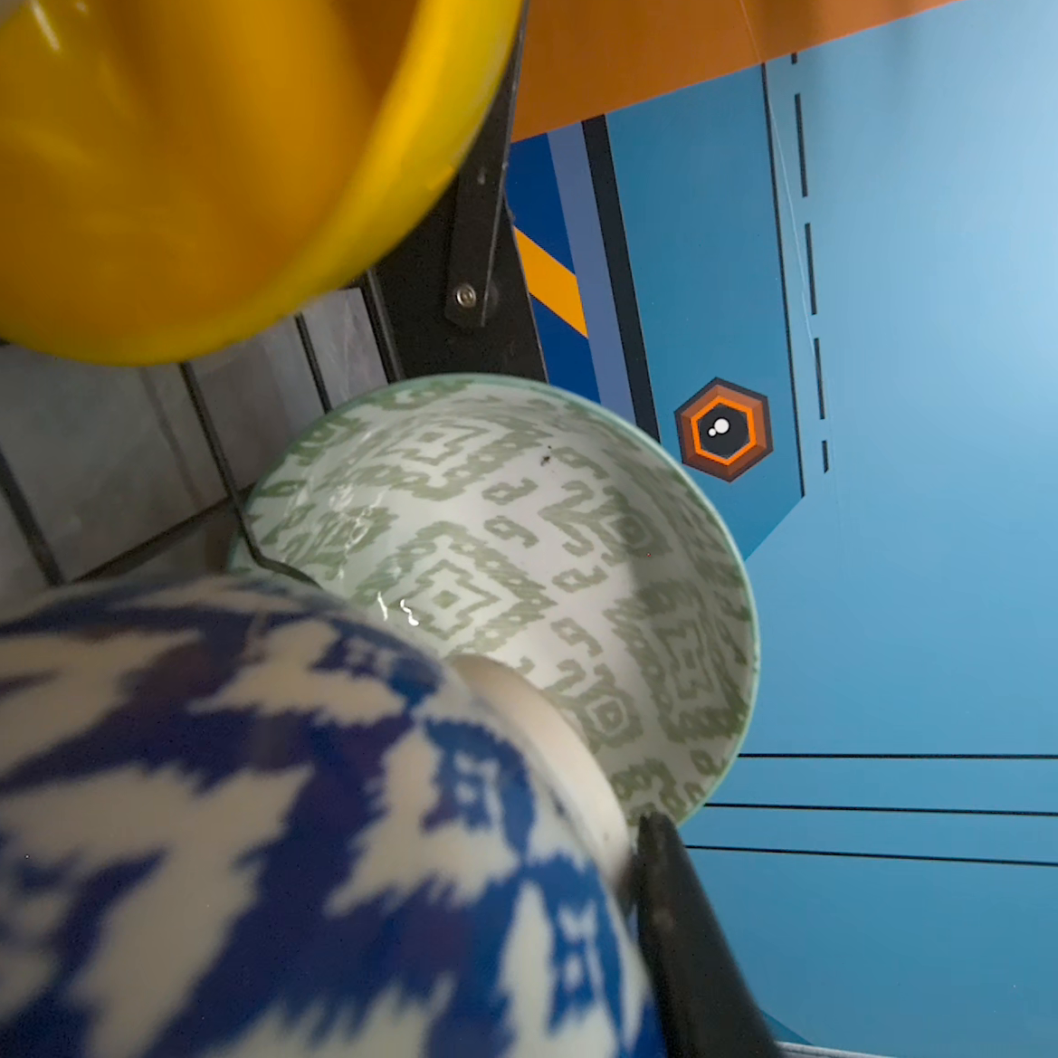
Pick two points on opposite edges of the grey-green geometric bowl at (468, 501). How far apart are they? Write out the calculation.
Physical span ~ 10.4 cm
Edge pixels: (338, 409), (752, 709)
Span in pixels = sqrt((752 - 338)**2 + (709 - 409)**2) = 511 px
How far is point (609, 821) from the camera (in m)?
0.076
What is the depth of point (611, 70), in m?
0.247
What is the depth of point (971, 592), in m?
0.293
